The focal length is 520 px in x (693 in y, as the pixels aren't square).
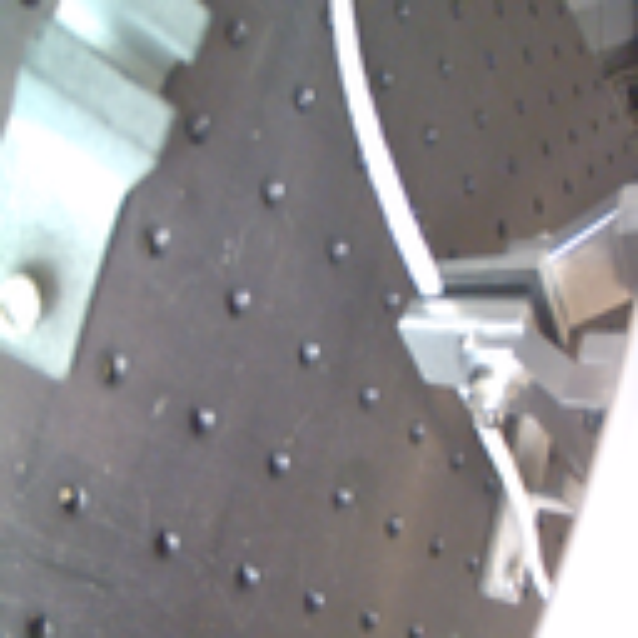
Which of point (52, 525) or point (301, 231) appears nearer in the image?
point (52, 525)

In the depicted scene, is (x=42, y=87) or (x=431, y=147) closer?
(x=42, y=87)

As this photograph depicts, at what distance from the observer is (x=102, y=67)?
8.6 cm

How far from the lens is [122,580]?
112 mm

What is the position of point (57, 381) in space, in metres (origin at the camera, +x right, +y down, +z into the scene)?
(-0.056, 0.010, 0.105)

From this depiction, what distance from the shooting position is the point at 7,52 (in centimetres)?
9.6

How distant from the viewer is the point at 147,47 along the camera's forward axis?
10.5 cm

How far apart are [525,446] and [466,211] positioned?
0.258 feet

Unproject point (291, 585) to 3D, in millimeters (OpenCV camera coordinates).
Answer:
(-6, 57, 141)

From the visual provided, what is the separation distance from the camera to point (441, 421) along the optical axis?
17.9 cm

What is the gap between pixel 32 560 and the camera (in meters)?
0.100

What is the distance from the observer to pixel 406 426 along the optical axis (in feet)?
0.553

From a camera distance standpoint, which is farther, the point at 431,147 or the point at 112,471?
the point at 431,147

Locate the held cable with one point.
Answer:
[386, 152]

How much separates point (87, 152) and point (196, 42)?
2.9 centimetres

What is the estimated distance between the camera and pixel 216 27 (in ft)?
0.423

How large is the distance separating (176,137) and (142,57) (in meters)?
0.018

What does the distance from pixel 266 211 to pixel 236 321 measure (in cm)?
2.4
